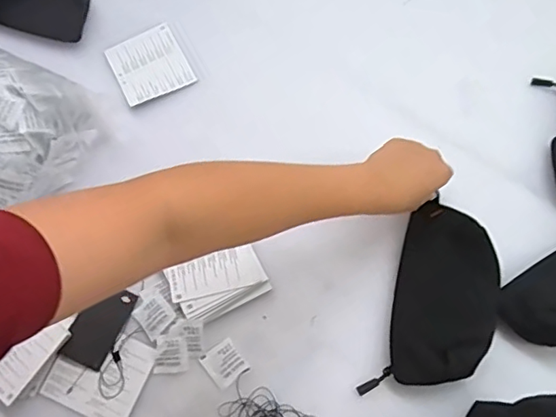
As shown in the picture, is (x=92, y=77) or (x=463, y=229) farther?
(x=92, y=77)

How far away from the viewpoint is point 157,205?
0.34 m

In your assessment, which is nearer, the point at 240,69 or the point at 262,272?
the point at 262,272

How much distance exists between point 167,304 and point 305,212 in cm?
23.0

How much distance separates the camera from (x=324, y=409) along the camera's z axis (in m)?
0.56

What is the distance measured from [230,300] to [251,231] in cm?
19.0

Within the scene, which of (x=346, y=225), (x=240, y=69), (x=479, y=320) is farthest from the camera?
(x=240, y=69)

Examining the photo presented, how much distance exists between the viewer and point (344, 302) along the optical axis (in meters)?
0.59

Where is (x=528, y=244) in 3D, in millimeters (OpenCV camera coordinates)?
(273, 39, 590)

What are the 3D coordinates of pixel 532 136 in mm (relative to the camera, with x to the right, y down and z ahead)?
(304, -86, 645)

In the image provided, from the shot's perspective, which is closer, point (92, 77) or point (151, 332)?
point (151, 332)

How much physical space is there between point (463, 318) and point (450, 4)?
409mm

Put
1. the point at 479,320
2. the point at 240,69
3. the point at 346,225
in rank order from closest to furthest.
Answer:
the point at 479,320 < the point at 346,225 < the point at 240,69

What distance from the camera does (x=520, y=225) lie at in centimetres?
60.4

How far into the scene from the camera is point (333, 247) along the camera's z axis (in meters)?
0.60

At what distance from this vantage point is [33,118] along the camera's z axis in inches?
23.76

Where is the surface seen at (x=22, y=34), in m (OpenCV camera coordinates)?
(-0.336, -0.229, 0.712)

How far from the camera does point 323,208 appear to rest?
443 mm

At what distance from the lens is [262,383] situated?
566mm

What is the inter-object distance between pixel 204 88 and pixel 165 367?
339 millimetres

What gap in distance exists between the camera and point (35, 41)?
70.8 cm

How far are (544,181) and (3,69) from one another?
0.64 m

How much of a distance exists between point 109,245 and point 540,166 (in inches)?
20.50
